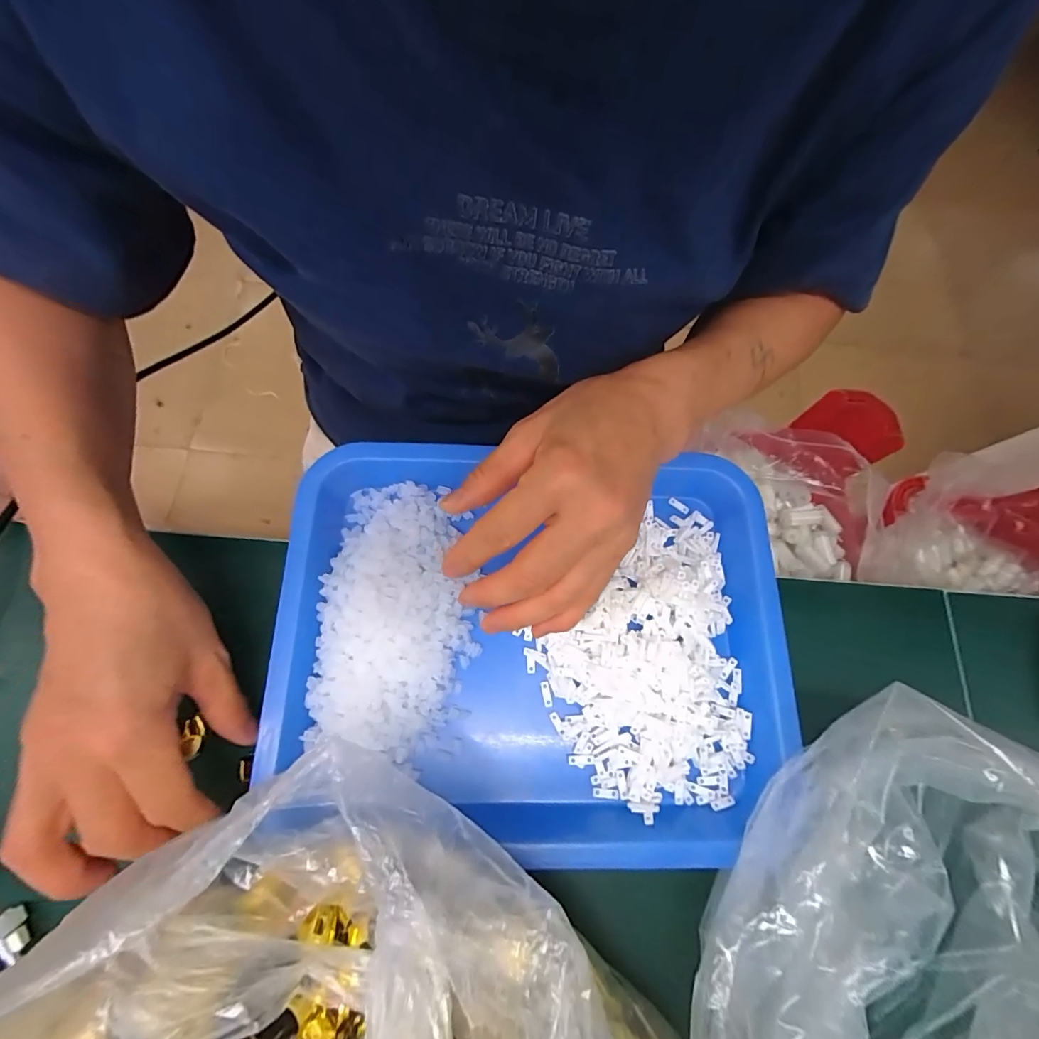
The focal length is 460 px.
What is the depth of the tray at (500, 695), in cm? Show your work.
Edges: (267, 664), (790, 661)
Physical span ≈ 30.5 cm
Apparent span = sqrt((790 - 267)^2 + (664 - 661)^2) = 523 px
Depth = focal length * physical span / apparent span = 460 * 30.5 / 523 = 26.8 cm
